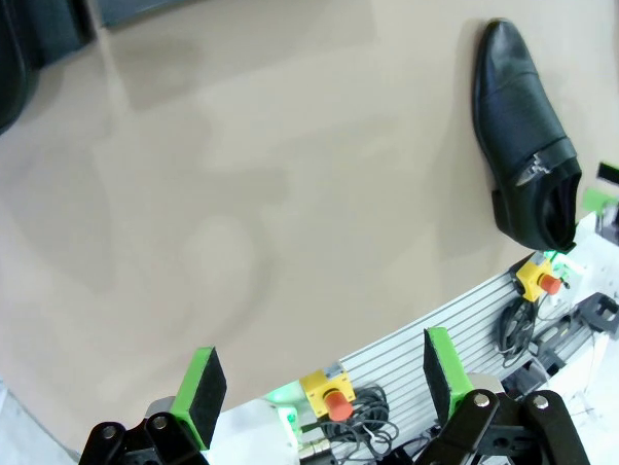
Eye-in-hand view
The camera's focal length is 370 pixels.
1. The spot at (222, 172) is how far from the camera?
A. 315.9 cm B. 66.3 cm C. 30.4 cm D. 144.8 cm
C. 30.4 cm
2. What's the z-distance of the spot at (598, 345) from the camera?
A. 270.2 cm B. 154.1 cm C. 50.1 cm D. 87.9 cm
D. 87.9 cm
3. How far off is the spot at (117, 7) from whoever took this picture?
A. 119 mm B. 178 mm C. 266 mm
B. 178 mm
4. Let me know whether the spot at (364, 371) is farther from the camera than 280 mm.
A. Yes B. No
A. Yes
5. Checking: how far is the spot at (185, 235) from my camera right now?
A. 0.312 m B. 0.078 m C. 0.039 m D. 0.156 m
A. 0.312 m
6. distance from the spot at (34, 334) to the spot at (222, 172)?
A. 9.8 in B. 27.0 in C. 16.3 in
A. 9.8 in
